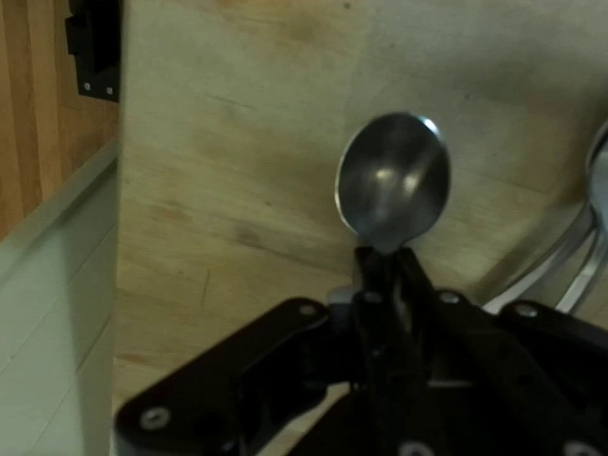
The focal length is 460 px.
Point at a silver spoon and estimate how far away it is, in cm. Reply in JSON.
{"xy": [394, 180], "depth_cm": 14.9}
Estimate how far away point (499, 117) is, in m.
0.137
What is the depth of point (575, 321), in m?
0.117
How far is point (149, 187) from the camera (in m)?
0.164
